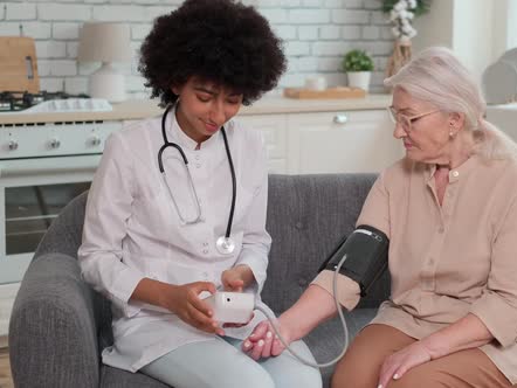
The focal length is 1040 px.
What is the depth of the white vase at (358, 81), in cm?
555.1
